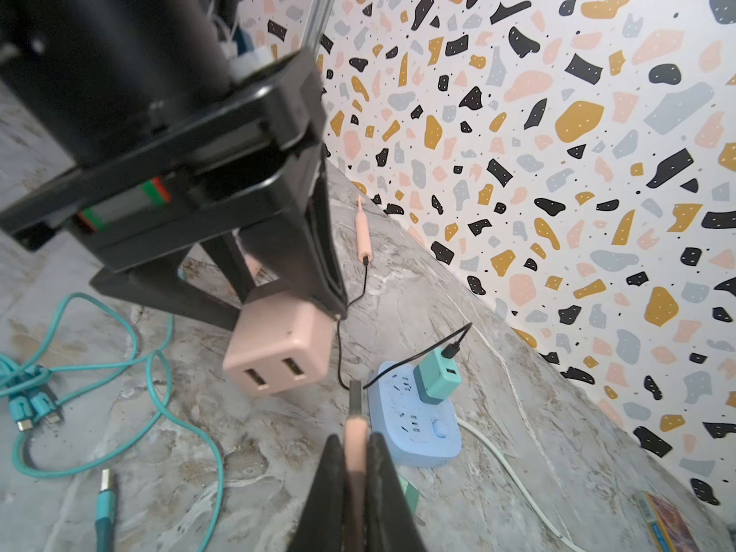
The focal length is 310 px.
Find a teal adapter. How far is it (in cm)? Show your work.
Position in the image: (438, 378)
Opposite edges: (418, 394), (453, 359)
Size in pixels = √((453 − 418)² + (394 − 359)²) = 49 px
Actual size ≈ 5.3 cm
Depth = focal length × actual size ÷ size in pixels = 310 × 5.3 ÷ 49 = 33.5 cm
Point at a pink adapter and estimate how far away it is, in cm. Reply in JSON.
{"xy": [281, 340], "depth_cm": 12.0}
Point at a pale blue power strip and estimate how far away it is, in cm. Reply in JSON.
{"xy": [419, 430], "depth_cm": 31.5}
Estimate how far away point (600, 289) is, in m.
0.559
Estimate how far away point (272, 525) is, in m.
0.234
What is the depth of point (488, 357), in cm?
51.5
